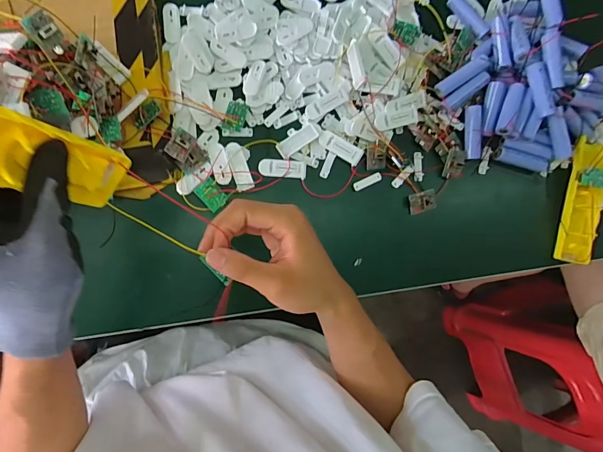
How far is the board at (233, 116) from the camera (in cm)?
43.4
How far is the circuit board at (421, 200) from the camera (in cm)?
46.0
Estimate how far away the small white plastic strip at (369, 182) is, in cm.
45.7
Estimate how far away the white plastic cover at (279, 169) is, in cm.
44.1
